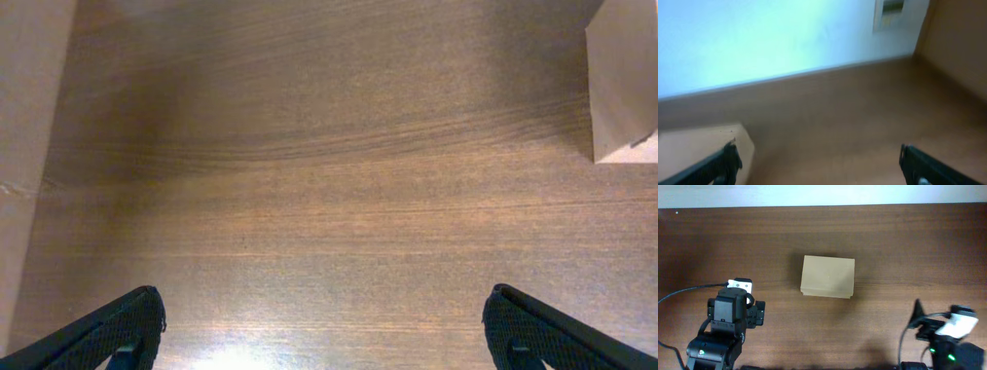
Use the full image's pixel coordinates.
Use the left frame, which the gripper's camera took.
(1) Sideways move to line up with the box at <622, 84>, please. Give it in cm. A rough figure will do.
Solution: 22 cm to the right
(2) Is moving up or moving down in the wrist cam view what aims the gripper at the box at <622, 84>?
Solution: up
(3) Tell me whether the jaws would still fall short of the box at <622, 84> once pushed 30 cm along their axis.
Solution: no
